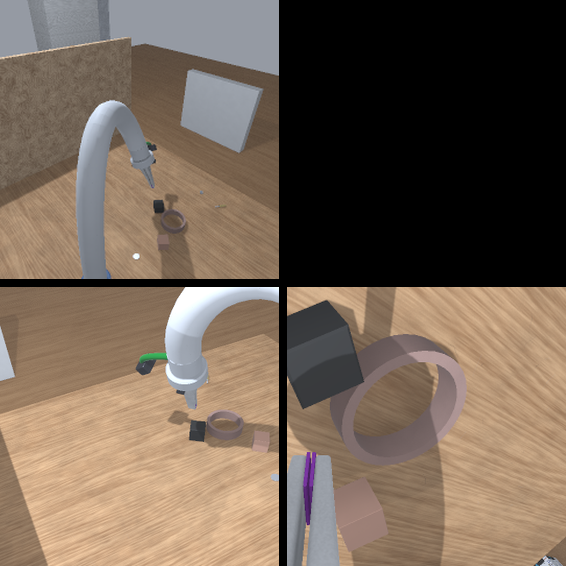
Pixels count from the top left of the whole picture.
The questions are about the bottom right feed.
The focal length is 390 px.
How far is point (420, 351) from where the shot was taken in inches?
9.29

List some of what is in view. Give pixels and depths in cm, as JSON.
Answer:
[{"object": "cube", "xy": [316, 353], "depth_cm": 18.6}]

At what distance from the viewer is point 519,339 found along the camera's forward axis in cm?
30.9

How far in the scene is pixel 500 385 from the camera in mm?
331

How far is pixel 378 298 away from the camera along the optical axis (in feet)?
0.75

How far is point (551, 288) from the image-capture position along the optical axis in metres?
0.29

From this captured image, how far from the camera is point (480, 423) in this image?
34.9 cm
